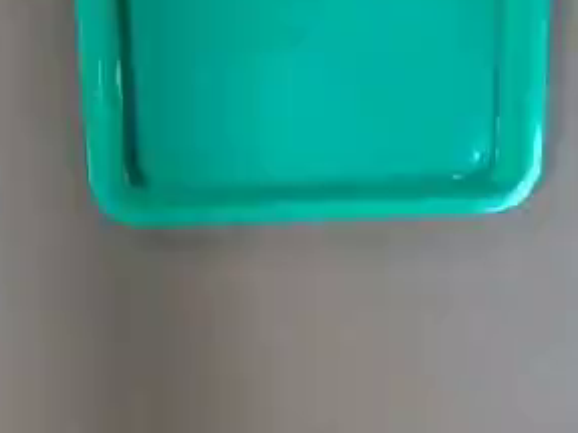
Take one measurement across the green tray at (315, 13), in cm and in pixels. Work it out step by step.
Physical size ≈ 33.6 cm
Opposite edges: (79, 35), (548, 18)
Apparent size = √((548 - 79)² + (35 - 18)²) = 469 px
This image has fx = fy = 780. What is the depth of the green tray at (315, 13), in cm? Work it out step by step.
Distance = focal length × physical size / apparent size = 780 × 33.6 / 469 = 55.9 cm
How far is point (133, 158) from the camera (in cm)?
59.4
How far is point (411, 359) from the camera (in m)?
0.630
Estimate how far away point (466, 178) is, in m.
0.598
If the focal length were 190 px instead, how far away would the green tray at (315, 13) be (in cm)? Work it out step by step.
Distance = focal length × physical size / apparent size = 190 × 33.6 / 469 = 13.6 cm
